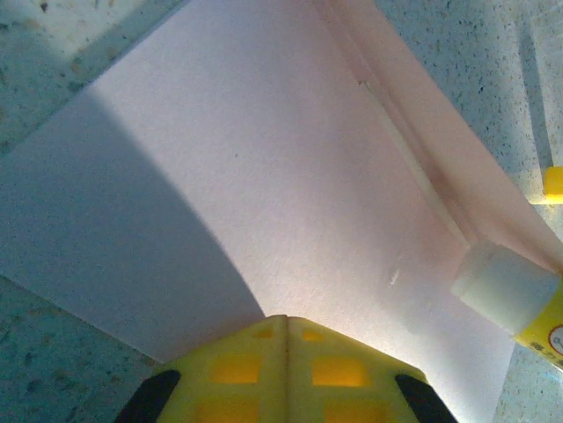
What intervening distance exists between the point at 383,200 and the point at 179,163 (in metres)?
0.076

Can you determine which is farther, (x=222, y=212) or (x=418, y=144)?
(x=418, y=144)

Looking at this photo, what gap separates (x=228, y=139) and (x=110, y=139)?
0.028 metres

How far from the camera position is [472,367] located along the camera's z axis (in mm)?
169

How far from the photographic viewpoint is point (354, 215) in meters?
0.116

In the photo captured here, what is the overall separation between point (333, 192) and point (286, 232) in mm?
23

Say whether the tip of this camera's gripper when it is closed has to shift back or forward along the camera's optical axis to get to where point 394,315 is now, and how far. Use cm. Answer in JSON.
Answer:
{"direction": "forward", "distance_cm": 3.6}

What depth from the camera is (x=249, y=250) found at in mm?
91

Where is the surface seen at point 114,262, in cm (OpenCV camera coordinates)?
(-3.5, 1.1, 7.2)

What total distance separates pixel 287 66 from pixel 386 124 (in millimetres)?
47

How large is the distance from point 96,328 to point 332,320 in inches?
2.68

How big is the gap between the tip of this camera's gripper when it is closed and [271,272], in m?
0.018

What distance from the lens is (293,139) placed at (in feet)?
0.328

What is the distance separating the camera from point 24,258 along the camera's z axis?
0.062 metres

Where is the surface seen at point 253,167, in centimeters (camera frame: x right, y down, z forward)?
(-0.7, -1.2, 9.2)

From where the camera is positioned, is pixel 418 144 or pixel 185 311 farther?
pixel 418 144

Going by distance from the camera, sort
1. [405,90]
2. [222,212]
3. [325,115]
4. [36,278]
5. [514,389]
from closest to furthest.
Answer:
[36,278], [222,212], [325,115], [405,90], [514,389]

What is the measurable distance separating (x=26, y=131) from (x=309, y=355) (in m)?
0.070

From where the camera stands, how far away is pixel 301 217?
0.334ft

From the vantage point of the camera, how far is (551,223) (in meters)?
0.240

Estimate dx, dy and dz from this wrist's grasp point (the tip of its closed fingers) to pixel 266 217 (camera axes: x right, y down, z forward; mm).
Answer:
(-5, -33, 1)

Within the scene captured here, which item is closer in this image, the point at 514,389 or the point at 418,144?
the point at 418,144

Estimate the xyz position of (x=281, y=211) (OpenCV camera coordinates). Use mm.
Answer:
(0, 0, 97)

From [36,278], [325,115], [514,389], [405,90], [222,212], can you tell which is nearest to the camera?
[36,278]

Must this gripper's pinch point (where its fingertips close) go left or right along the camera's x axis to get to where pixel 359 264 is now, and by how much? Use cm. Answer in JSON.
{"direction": "right", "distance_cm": 2.5}

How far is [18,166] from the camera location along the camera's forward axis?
6.2 centimetres

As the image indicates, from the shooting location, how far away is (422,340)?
0.142 m
